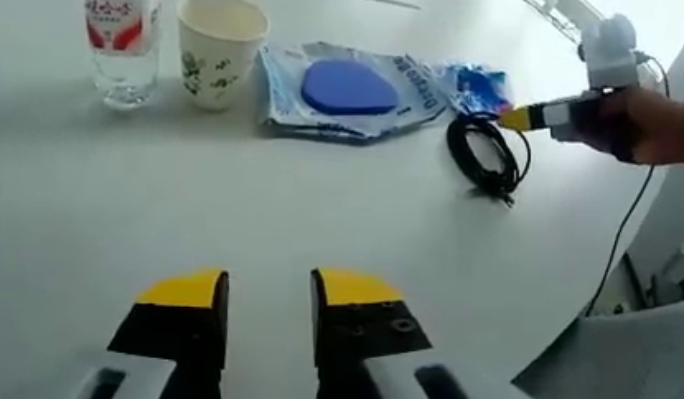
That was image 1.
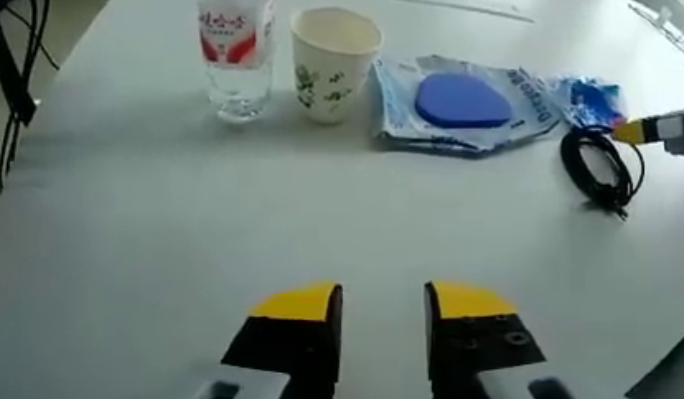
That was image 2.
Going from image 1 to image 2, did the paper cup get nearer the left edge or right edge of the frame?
right edge

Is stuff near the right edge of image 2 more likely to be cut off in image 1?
no

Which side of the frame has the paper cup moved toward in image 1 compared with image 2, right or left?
left

